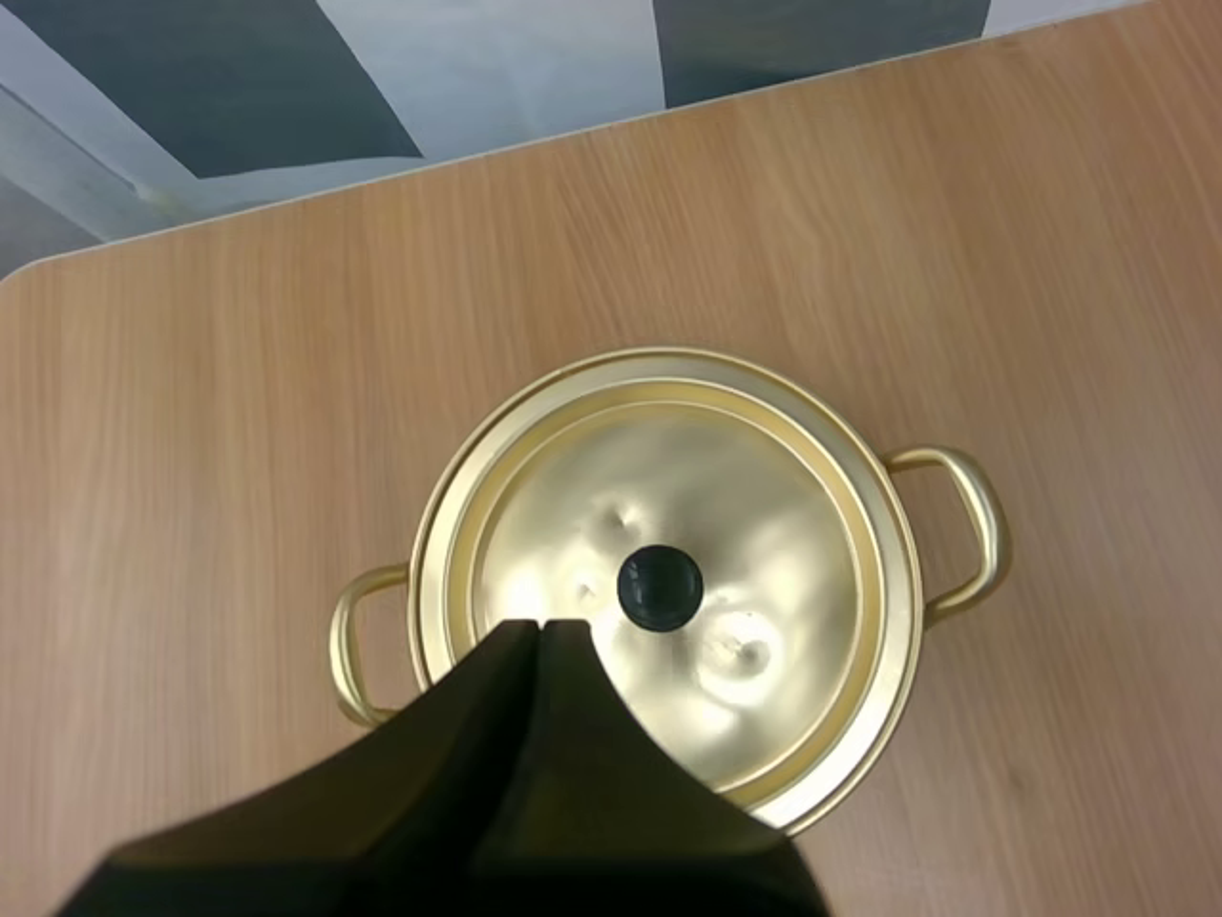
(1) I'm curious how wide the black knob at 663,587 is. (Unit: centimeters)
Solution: 2.7
